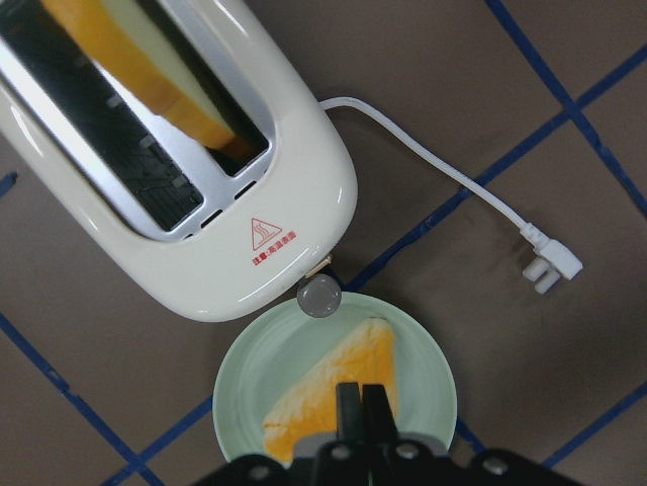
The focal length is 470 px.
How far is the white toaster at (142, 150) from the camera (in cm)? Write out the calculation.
Physical span: about 12.8 cm
Edge pixels: (72, 215), (269, 36)
Span in the image = sqrt((269 - 72)^2 + (215 - 36)^2) = 266 px
Depth = focal length * physical span / span in the image = 470 * 12.8 / 266 = 22.6 cm
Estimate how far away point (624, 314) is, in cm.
39.6
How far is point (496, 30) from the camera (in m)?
0.37
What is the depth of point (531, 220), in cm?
38.6
